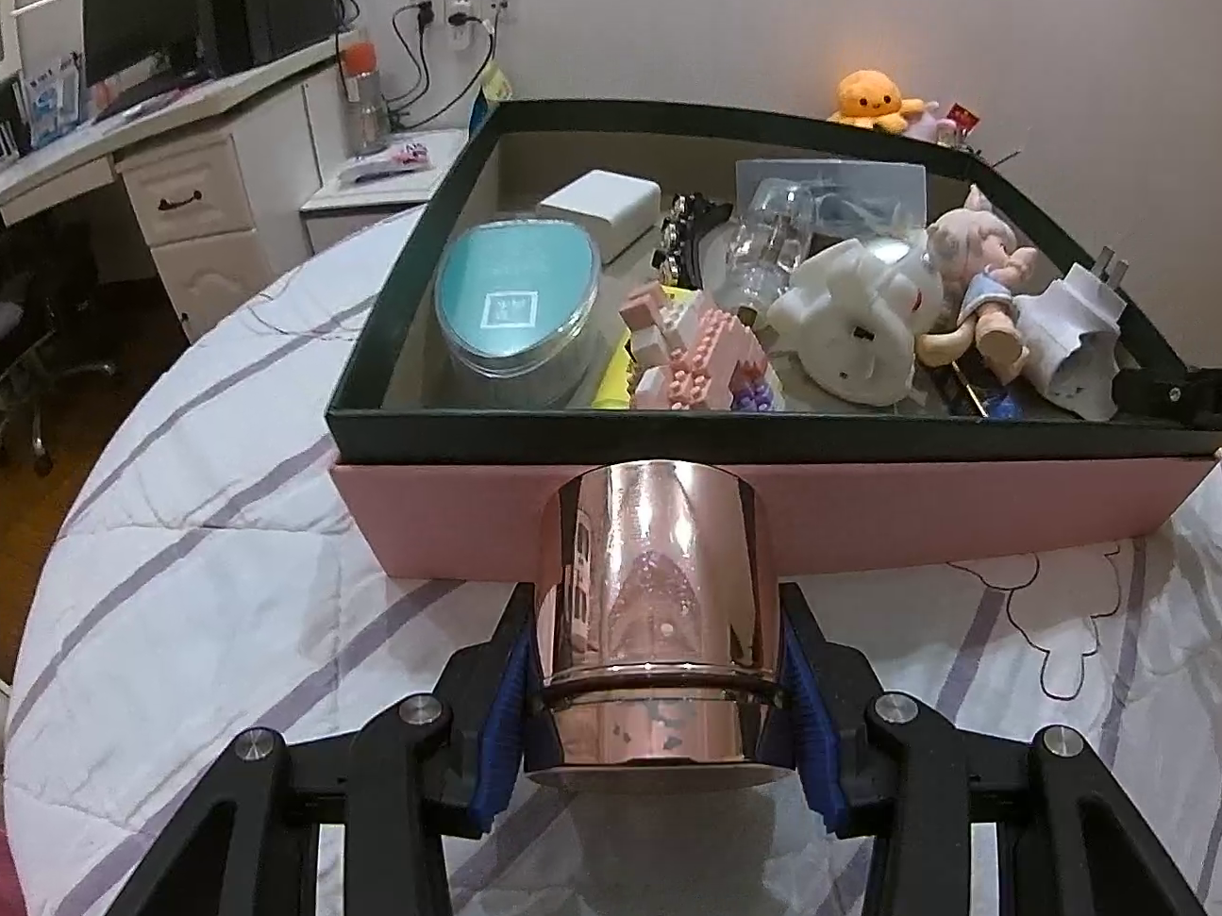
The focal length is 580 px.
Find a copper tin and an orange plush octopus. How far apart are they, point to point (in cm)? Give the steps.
Copper tin: pixel (657, 617), depth: about 8.7 cm
Orange plush octopus: pixel (872, 102), depth: about 96.0 cm
Difference in the image plane: about 84.8 cm
Depth difference = 96.0 - 8.7 = 87.3 cm
Total distance = sqrt(difference in the image plane^2 + depth difference^2) = sqrt(84.8^2 + 87.3^2) = 121.7 cm
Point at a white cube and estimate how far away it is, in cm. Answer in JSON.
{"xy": [615, 208], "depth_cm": 24.0}
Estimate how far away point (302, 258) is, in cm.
96.9
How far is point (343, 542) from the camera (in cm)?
14.9
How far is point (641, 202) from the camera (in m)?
0.251
